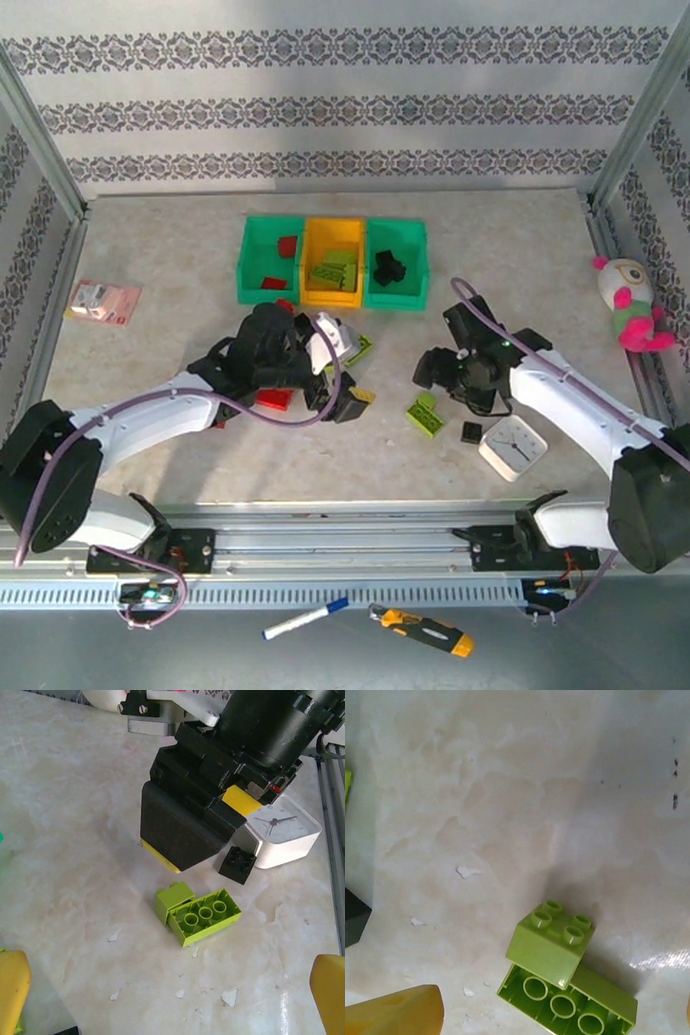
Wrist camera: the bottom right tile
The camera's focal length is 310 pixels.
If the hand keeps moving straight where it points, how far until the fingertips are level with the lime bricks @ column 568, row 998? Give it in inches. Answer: Looks like 1.6 inches.
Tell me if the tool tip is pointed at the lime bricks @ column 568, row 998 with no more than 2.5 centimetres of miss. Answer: No
